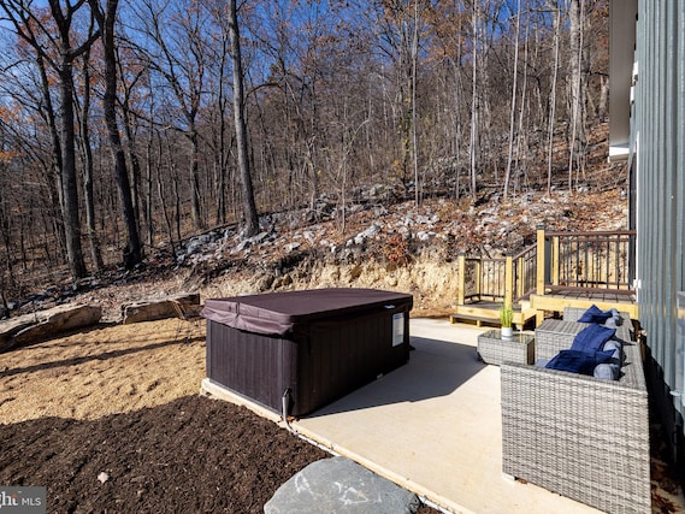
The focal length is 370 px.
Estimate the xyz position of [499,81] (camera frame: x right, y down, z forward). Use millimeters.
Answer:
(5515, -6188, 12960)

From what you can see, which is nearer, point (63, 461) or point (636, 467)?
point (636, 467)

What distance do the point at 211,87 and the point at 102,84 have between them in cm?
408

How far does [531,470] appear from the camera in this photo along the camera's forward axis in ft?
6.69

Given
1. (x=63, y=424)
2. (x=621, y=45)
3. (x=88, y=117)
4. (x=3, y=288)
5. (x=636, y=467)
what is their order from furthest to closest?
(x=88, y=117)
(x=3, y=288)
(x=621, y=45)
(x=63, y=424)
(x=636, y=467)

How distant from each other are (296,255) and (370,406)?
677 centimetres

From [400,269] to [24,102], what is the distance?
14.8m

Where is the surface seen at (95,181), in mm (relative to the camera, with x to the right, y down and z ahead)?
(-12494, -3838, 18939)

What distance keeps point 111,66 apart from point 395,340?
1233 cm

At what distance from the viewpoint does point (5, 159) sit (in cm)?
1313

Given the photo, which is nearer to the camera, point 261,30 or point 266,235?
point 266,235

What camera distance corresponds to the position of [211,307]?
3560mm

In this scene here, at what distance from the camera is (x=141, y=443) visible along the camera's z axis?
2776 mm

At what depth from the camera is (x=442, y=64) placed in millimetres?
11783

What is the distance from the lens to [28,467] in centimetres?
258

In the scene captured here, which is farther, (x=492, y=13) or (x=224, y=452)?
(x=492, y=13)

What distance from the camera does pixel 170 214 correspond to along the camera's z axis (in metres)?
20.4

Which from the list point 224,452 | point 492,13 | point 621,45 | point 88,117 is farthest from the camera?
point 88,117

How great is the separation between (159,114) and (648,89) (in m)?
15.5

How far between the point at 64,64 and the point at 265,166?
7652 millimetres

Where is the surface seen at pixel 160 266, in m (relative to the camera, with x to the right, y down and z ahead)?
(-5.62, 0.30, 11.55)

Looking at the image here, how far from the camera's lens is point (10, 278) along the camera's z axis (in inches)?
388

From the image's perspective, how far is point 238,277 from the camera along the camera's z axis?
32.2ft
